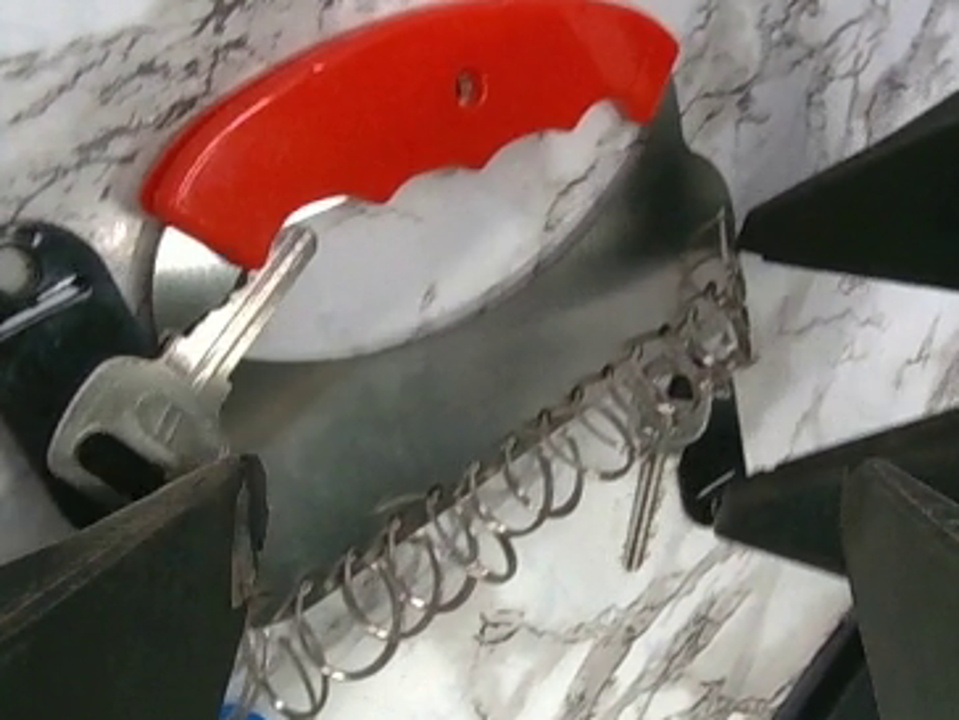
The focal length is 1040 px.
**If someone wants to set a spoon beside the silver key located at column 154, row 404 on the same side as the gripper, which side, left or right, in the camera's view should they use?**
Right

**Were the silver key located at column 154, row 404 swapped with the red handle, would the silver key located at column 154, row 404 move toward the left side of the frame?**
No

